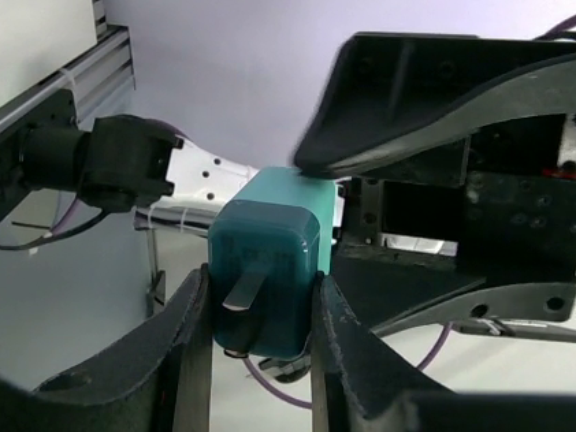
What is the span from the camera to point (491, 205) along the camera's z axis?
0.217m

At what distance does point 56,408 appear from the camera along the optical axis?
4.3 cm

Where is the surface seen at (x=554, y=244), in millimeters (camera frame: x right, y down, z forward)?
(109, 11, 217)

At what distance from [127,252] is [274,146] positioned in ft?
0.981

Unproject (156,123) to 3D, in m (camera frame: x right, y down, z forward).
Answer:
(-0.130, -0.091, 0.530)

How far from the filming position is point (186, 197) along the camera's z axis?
0.508 meters

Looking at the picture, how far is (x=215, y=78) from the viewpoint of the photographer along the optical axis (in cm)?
77.1

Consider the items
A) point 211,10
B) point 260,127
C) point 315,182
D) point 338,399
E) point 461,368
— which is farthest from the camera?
point 461,368

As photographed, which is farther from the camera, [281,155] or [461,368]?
[461,368]

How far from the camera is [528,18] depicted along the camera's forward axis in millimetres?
677

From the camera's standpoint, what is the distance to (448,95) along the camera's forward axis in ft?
0.612

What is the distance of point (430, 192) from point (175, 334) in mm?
169

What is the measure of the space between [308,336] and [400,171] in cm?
10.4

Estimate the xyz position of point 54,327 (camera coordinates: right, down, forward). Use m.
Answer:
(-0.287, 0.137, 0.653)

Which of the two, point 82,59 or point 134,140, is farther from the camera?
point 82,59

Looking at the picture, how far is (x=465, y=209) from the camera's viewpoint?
222 mm

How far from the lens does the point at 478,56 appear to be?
0.188 meters

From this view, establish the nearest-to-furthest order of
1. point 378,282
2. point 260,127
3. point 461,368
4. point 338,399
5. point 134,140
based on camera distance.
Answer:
1. point 338,399
2. point 378,282
3. point 134,140
4. point 260,127
5. point 461,368

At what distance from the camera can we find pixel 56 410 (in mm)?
44

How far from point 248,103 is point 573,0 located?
1.459 ft

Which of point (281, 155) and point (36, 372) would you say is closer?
point (36, 372)

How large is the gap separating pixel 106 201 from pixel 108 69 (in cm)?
29.1

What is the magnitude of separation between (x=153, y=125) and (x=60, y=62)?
0.594 ft
